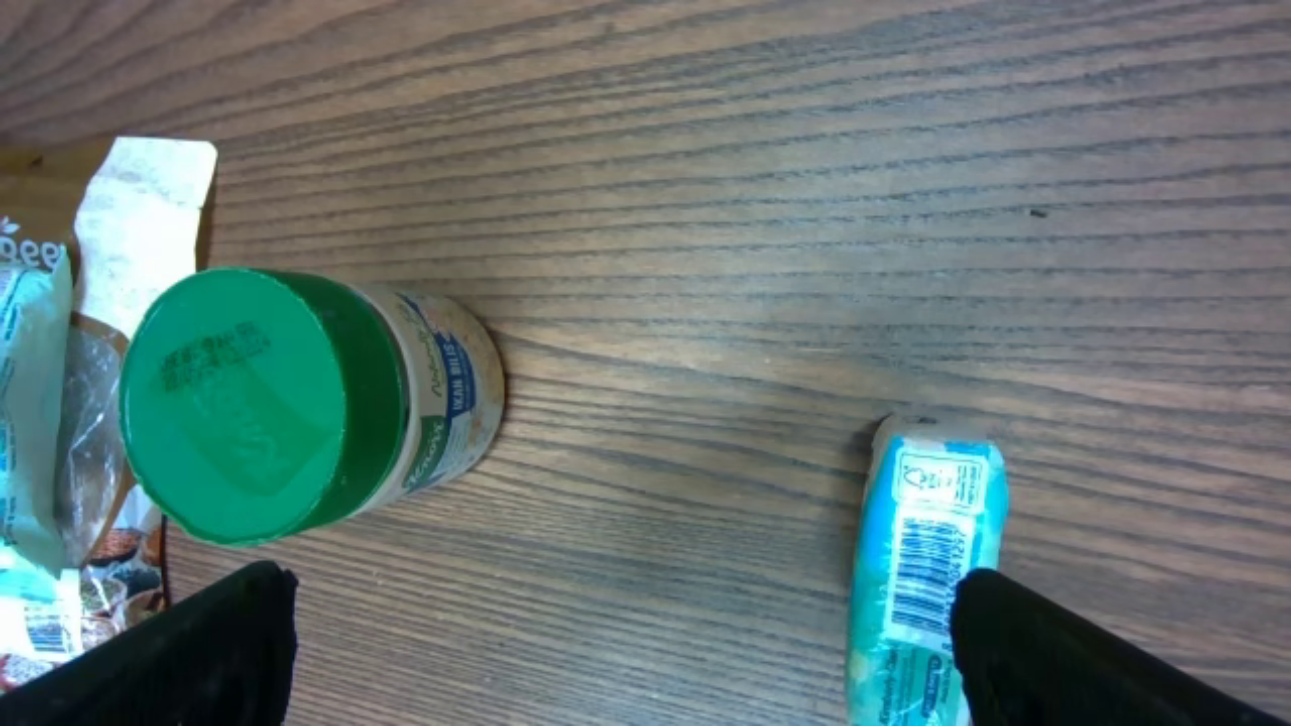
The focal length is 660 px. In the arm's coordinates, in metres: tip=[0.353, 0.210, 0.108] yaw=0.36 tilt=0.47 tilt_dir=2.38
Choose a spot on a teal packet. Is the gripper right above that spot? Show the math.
Teal packet: pixel (934, 511)
Going straight down, the gripper lands at: (719, 466)
Error right in the image ~ 0.053 m
Error up in the image ~ 0.001 m
Image right, in the arm's axes = (cos(yaw), sin(yaw)) = (cos(0.36), sin(0.36)) = (0.936, 0.352)
Image up, in the arm's axes = (-sin(yaw), cos(yaw)) = (-0.352, 0.936)
Move = error right * image right + error up * image up = 0.053 * (0.936, 0.352) + 0.001 * (-0.352, 0.936) = (0.049, 0.020) m
Target = tip + move = (0.353, 0.210) + (0.049, 0.020) = (0.402, 0.230) m
Length of the move = sqrt(0.049**2 + 0.020**2) = 0.053 m
Lined up (within 0.02 m)? 0.053 >= 0.02, so no
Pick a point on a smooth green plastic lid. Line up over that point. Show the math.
Smooth green plastic lid: pixel (263, 374)
Going straight down, the gripper lands at: (719, 466)
Error right in the image ~ -0.095 m
Error up in the image ~ 0.031 m
Image right, in the arm's axes = (cos(yaw), sin(yaw)) = (cos(0.36), sin(0.36)) = (0.936, 0.352)
Image up, in the arm's axes = (-sin(yaw), cos(yaw)) = (-0.352, 0.936)
Move = error right * image right + error up * image up = -0.095 * (0.936, 0.352) + 0.031 * (-0.352, 0.936) = (-0.100, -0.004) m
Target = tip + move = (0.353, 0.210) + (-0.100, -0.004) = (0.253, 0.206) m
Length of the move = sqrt((-0.100)**2 + (-0.004)**2) = 0.100 m
Lined up before the move (within 0.02 m)? 0.100 >= 0.02, so no
